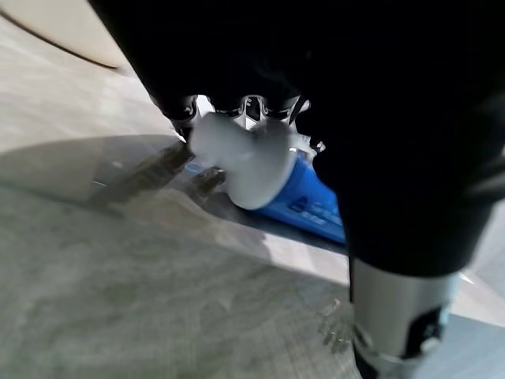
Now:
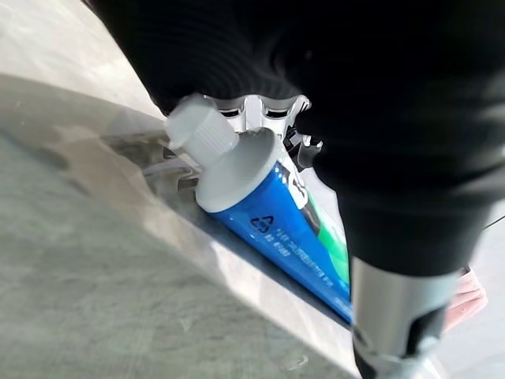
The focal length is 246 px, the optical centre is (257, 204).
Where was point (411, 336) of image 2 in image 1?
on the gripper
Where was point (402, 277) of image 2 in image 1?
on the gripper
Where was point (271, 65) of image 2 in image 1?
on the gripper
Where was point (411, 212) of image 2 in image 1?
on the gripper
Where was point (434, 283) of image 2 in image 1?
on the gripper
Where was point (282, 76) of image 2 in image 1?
on the gripper
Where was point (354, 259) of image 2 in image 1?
on the gripper
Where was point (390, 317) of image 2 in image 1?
on the gripper
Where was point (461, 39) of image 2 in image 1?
on the gripper
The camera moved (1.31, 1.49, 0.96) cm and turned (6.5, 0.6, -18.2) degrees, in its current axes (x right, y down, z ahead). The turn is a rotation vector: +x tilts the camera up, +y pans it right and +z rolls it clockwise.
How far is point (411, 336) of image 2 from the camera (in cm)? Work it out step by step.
Same point in image 1: it moves with the camera, so can't triangulate
Depth: about 7.7 cm
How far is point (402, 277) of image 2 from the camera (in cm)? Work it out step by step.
Same point in image 1: it moves with the camera, so can't triangulate
Depth: about 6.6 cm
